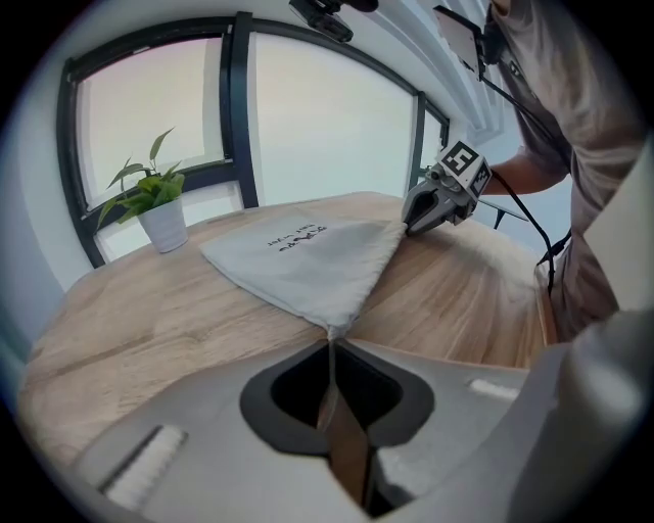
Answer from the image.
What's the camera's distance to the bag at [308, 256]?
About 0.172 metres.

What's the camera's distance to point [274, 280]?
About 0.145 metres.

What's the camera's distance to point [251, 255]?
About 0.177 metres.

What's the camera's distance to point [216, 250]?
About 0.191 metres.

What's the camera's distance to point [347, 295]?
About 0.136 metres.

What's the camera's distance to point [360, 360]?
About 0.074 metres.

